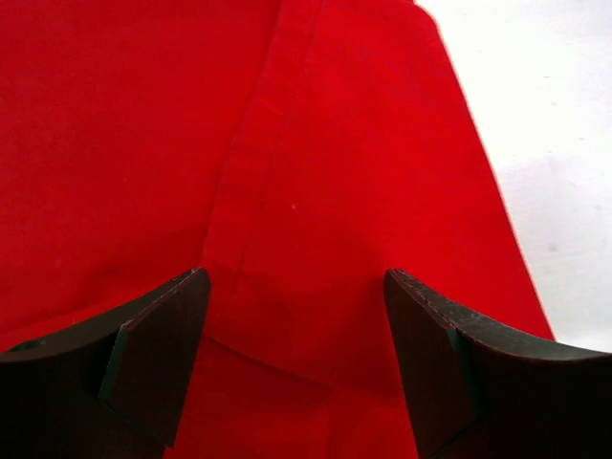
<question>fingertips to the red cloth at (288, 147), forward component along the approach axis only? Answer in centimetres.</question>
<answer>5.4</answer>
